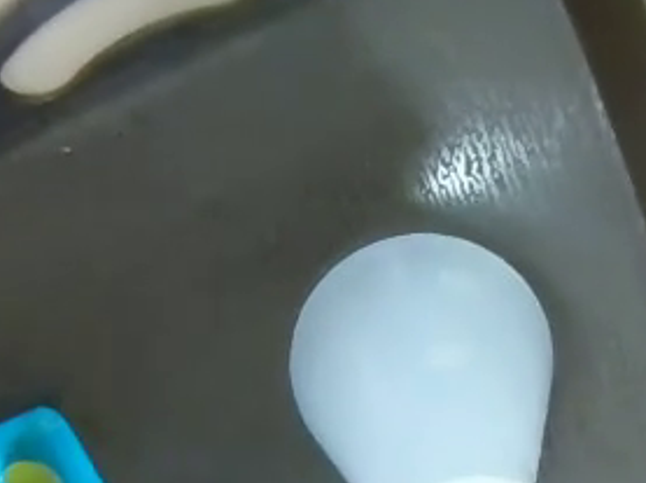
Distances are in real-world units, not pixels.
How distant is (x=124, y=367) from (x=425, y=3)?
155 mm

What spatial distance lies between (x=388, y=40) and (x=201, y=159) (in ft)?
0.23

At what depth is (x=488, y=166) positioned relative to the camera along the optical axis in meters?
0.27

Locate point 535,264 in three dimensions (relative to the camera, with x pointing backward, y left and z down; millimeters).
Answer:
(-272, -70, 7)

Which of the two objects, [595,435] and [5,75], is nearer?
[5,75]

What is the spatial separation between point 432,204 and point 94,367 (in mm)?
127

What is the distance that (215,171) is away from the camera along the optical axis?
0.878 feet

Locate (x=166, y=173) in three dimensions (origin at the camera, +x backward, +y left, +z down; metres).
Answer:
(-0.268, 0.050, -0.022)

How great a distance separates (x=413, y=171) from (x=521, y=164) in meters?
0.03

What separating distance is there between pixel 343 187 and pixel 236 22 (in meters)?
0.06

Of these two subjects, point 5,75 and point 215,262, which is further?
point 215,262

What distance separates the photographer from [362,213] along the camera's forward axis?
26.9cm

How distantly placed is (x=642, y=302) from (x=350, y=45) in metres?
0.13

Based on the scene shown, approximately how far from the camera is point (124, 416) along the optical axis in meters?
0.29

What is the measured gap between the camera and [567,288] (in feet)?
0.90

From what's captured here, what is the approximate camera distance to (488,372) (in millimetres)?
214

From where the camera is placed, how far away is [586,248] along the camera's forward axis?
270 mm

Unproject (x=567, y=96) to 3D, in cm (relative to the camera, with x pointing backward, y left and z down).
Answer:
(-26.1, -7.8, -4.7)

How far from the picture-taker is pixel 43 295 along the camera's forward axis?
0.28m

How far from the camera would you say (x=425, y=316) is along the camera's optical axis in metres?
0.23

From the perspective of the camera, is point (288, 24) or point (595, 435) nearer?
point (288, 24)
